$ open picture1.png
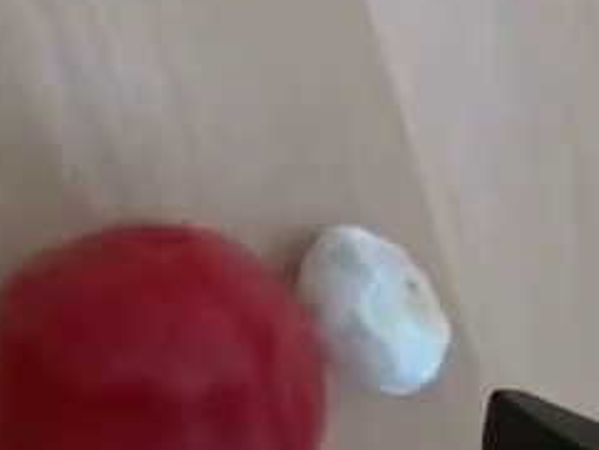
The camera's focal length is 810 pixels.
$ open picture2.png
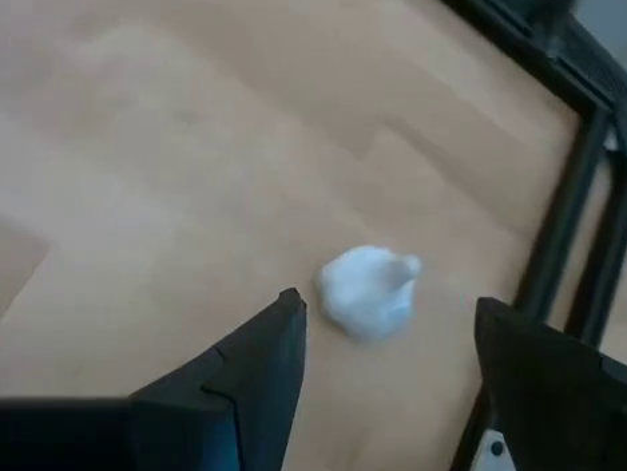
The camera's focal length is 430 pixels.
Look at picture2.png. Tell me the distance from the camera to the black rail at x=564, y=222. 0.326 m
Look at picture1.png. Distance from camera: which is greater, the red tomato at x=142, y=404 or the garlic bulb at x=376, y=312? the garlic bulb
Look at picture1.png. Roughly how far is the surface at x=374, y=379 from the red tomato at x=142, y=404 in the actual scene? 0.065 m
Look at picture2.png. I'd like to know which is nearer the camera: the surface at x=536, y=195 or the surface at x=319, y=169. the surface at x=319, y=169
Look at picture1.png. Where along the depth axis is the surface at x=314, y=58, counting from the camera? 0.179 m
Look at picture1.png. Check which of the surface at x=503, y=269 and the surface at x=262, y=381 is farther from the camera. the surface at x=503, y=269
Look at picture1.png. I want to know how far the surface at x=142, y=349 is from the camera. 0.118 m
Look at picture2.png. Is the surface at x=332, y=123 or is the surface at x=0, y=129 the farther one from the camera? the surface at x=332, y=123
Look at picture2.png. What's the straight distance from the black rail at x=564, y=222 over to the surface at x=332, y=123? 0.200 m
